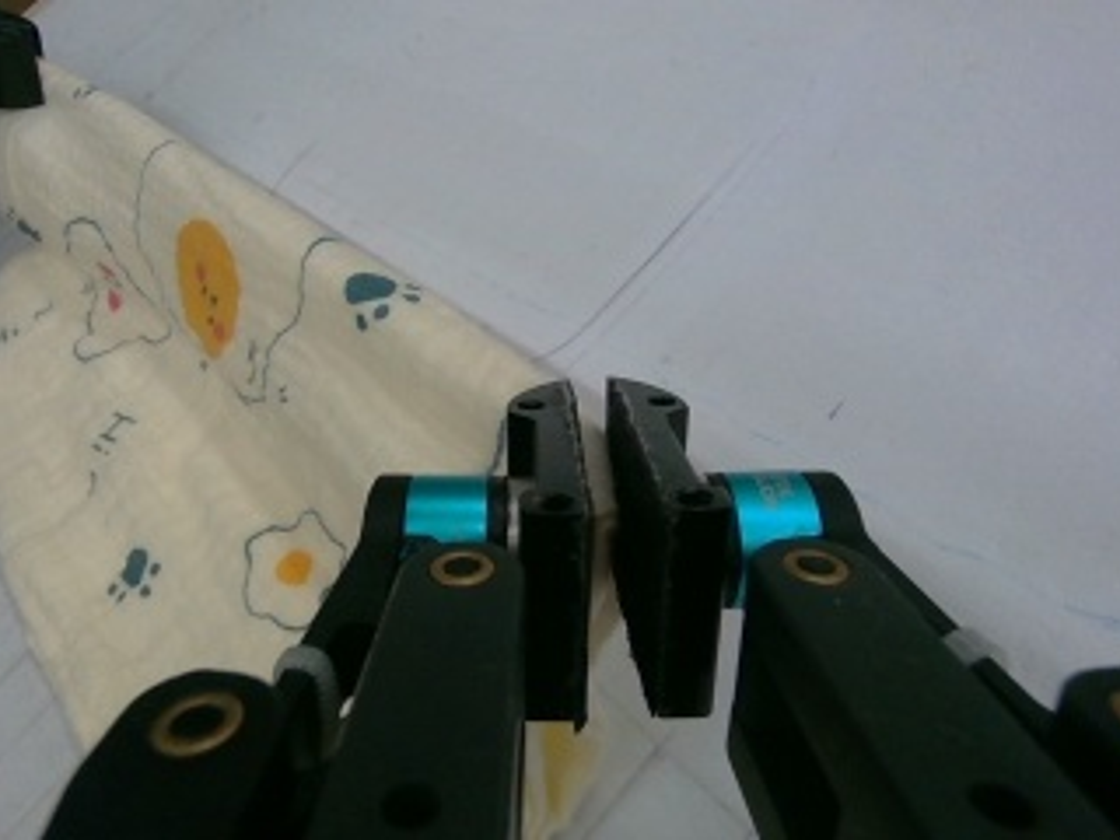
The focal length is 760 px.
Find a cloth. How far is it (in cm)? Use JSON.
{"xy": [194, 369], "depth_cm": 22.9}
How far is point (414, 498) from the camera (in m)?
0.086
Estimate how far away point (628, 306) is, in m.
0.184
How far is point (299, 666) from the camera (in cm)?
6.6
